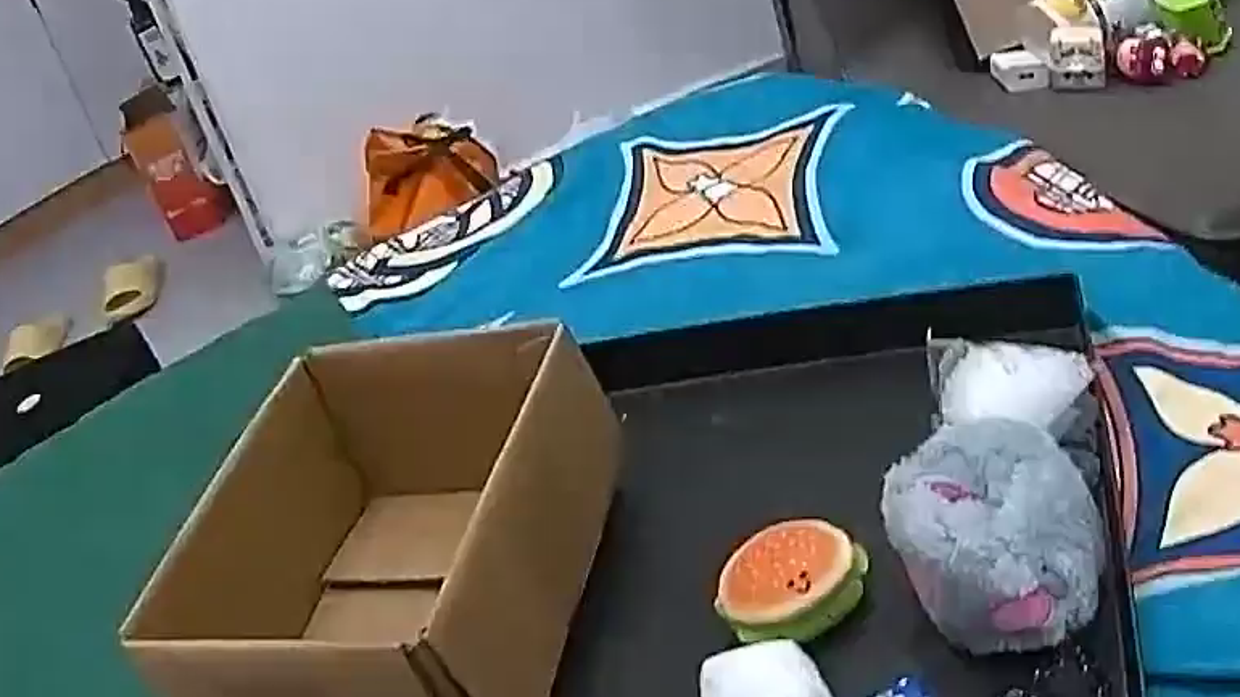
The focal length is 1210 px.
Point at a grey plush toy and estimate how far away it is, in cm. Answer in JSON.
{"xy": [994, 520], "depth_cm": 43.2}
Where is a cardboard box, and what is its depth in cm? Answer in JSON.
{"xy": [367, 593], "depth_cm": 56.9}
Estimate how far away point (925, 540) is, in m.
0.438
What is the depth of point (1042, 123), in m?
0.853
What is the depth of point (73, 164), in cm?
253.5
